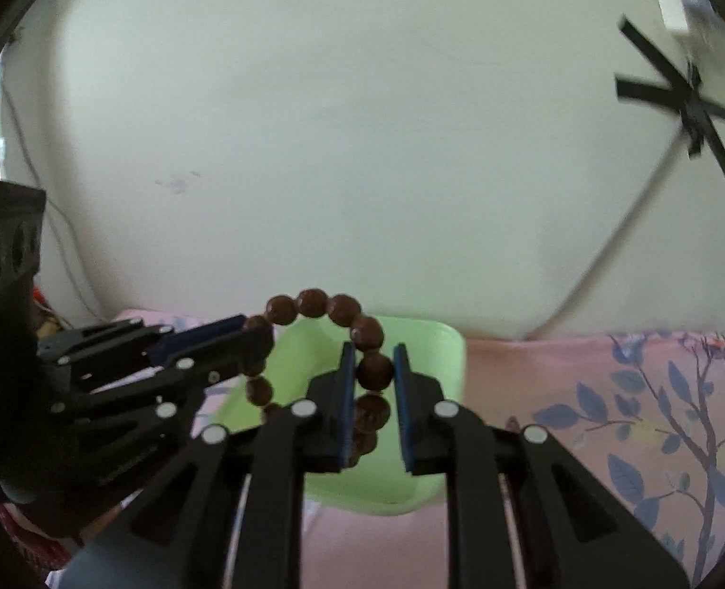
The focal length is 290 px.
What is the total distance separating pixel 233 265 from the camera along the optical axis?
12.35 inches

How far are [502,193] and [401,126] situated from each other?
0.09 m

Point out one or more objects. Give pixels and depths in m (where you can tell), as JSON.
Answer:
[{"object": "green tray", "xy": [425, 349], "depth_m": 0.257}, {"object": "bracelet", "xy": [312, 303]}]

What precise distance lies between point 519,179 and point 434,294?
0.12 metres

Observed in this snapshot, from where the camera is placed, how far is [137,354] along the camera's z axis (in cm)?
11.5

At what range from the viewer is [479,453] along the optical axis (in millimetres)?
56

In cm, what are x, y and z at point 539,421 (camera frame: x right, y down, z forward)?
(14.5, 10.7, 19.3)

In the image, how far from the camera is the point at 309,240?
261mm

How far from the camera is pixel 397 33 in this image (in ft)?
0.45

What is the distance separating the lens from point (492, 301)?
24.0cm

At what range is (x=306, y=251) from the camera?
0.27 m

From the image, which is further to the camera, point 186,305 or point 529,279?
point 186,305

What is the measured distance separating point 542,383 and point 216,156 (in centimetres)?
37.3

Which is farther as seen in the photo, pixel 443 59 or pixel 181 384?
pixel 443 59

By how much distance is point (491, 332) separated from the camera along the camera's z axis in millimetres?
260

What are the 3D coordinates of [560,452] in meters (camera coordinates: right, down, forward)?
(0.048, 0.039, 0.051)

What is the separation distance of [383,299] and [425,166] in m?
0.13

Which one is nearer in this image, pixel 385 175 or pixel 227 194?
pixel 385 175
